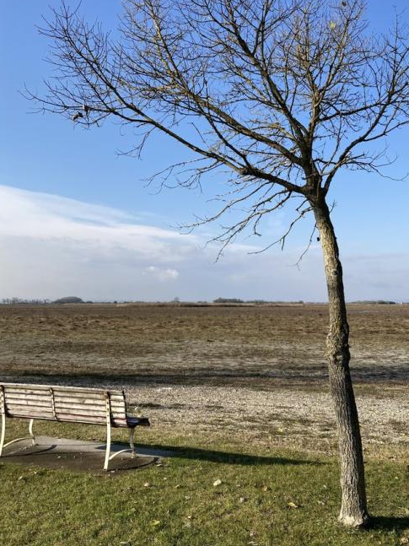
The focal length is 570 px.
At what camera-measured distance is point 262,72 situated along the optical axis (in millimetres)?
5428

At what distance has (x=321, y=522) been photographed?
5293 millimetres

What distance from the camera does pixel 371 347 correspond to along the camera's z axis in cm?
2901

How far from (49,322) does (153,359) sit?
30.3 meters

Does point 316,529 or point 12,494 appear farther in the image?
point 12,494

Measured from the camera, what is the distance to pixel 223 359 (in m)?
23.1

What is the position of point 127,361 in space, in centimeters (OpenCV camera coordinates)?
(-300, 345, 2239)

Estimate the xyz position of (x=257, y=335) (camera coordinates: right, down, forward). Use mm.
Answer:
(3419, 3996, 36585)

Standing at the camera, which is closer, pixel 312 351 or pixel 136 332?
pixel 312 351

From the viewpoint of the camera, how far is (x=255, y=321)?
55815 millimetres

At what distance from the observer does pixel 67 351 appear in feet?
86.0

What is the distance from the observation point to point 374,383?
55.2ft

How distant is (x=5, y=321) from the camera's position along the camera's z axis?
172 feet

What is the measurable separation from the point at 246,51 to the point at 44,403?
17.2ft

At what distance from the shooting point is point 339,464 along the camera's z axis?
24.4 ft

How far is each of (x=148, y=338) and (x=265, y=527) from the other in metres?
29.2

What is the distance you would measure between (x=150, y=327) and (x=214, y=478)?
38379 millimetres

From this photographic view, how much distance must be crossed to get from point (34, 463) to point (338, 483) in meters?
3.78

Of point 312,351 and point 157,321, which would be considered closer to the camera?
point 312,351

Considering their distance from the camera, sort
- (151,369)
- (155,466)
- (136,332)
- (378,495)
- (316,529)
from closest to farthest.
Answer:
(316,529)
(378,495)
(155,466)
(151,369)
(136,332)

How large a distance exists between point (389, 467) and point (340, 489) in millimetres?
1371

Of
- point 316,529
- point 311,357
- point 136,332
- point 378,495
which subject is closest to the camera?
point 316,529

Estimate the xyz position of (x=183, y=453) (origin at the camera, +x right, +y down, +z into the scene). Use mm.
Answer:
(-289, 2486, 7958)
